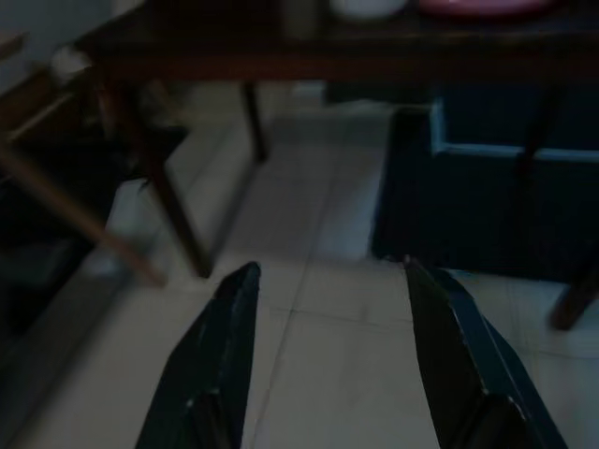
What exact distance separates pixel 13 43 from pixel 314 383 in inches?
34.06

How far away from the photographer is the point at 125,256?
952mm

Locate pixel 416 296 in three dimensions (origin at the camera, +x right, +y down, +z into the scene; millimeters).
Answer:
(31, 20, 104)

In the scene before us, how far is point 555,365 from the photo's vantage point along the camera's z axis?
812 mm

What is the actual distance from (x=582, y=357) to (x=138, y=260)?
1.061 m

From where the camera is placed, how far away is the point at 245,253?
1.106m

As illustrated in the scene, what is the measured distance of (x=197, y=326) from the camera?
8.1 cm

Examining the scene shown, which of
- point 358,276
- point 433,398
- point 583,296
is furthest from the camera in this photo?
point 358,276

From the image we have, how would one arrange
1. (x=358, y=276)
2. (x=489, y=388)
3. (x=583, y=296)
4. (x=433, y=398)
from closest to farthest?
(x=489, y=388) → (x=433, y=398) → (x=583, y=296) → (x=358, y=276)

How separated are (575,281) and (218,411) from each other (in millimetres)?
938

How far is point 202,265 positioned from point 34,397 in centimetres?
48.1

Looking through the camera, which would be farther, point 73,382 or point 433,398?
point 73,382

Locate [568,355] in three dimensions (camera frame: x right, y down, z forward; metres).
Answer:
(0.577, 0.289, 0.821)

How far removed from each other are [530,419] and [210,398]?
5.4cm

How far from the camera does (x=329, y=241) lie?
1097 mm

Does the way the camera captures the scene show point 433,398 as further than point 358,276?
No

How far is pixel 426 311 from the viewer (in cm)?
9.6

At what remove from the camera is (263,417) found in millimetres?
795

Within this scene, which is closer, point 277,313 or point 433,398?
point 433,398

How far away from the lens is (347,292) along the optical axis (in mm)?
972

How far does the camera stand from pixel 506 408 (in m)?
0.065

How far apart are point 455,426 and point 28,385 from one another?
1121 millimetres

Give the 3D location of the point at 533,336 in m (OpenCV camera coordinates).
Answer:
(0.518, 0.255, 0.852)
